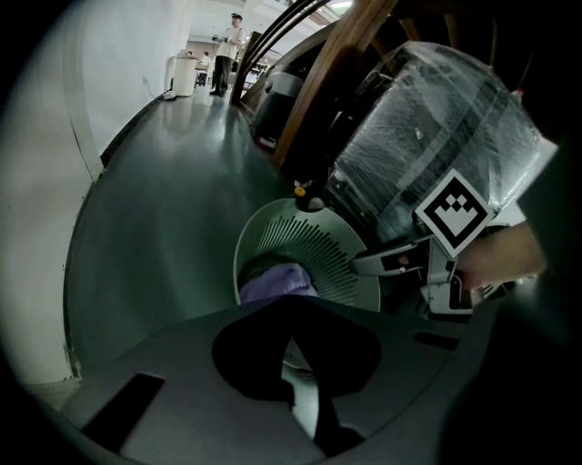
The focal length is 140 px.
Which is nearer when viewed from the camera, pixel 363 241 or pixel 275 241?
pixel 275 241

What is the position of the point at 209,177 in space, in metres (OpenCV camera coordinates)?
(-0.427, -0.287, 0.659)

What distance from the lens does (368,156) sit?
44.9cm

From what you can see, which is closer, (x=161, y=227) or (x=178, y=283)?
(x=178, y=283)

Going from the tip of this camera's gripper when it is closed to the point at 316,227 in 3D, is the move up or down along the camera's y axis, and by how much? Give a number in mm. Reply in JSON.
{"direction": "up", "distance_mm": 62}

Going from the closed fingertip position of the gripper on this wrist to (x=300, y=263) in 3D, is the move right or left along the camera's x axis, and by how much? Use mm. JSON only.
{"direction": "right", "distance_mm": 40}

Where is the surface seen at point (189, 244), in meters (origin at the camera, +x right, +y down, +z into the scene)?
(-0.364, 0.053, 0.442)

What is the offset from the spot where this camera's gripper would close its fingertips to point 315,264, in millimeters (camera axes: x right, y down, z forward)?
(90, 74, 387)

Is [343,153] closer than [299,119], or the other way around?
[343,153]

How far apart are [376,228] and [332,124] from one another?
0.659 m

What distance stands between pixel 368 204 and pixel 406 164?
0.665 feet

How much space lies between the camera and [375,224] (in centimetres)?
49.7

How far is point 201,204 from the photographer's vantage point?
0.553 meters

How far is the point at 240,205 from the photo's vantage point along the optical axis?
2.090 feet

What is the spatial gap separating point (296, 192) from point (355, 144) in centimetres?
35.8

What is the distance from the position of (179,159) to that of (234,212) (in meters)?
0.540

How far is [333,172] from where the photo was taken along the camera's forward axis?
1.971 feet

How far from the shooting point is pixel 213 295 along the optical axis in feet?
1.279

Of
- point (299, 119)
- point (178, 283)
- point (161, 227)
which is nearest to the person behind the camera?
point (178, 283)

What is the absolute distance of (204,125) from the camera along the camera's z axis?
988mm

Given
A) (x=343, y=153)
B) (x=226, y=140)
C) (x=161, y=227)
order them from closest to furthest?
(x=161, y=227) < (x=343, y=153) < (x=226, y=140)

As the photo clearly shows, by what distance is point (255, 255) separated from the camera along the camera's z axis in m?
0.470

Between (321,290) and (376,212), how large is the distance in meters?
0.366

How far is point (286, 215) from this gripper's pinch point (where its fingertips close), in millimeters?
279

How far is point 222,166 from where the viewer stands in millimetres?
747

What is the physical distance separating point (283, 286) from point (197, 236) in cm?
37.1

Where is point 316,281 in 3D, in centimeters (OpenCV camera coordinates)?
(10.8, 19.3, 49.9)
